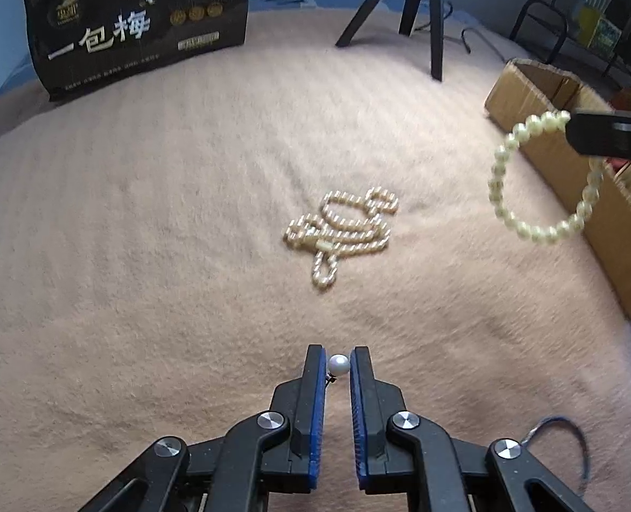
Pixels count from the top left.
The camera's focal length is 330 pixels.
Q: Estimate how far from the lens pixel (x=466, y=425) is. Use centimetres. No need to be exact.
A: 14 centimetres
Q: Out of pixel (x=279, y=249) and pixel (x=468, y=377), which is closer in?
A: pixel (x=468, y=377)
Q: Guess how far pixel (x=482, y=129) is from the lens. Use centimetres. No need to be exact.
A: 27 centimetres
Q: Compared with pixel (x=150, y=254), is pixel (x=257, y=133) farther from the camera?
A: yes
